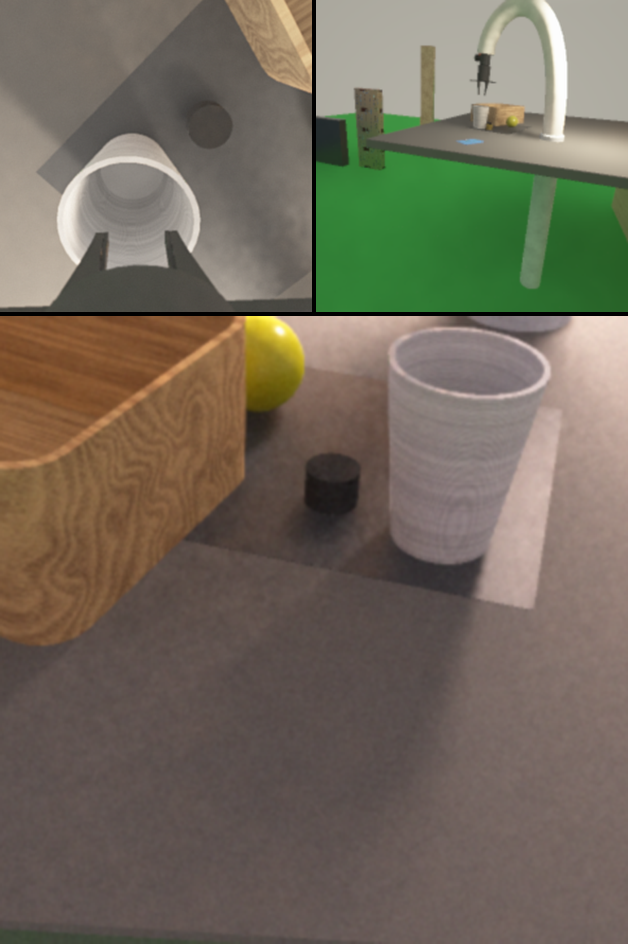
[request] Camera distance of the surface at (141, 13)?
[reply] Roughly 0.280 metres.
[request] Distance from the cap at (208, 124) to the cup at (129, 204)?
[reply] 0.082 metres or so.
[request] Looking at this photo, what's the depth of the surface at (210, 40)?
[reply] Approximately 0.286 metres.
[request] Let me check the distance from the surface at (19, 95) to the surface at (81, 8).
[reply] It comes to 0.073 metres.
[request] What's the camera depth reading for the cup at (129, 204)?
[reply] Around 0.304 metres.
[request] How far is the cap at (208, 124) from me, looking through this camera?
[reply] About 0.280 metres from the camera.
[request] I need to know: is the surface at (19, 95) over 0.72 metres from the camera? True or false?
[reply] false
